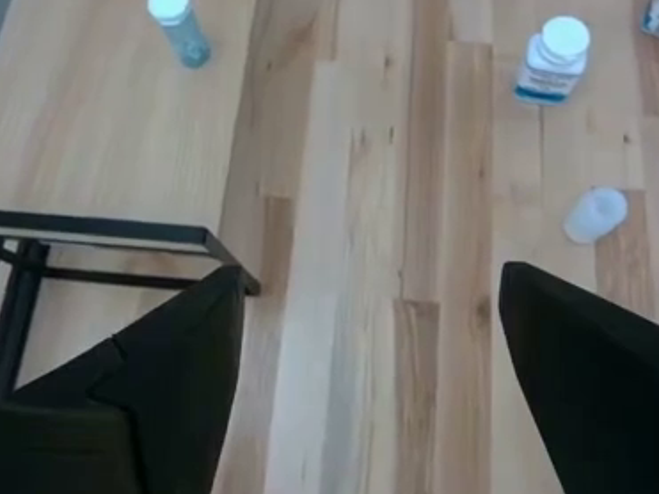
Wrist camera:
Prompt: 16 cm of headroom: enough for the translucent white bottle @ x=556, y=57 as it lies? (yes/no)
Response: yes

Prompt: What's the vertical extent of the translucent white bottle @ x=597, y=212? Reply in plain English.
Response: It's 6.1 cm tall.

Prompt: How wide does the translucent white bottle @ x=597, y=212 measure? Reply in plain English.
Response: Around 3.4 cm, I'd say.

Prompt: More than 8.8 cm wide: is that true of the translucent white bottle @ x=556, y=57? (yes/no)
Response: no

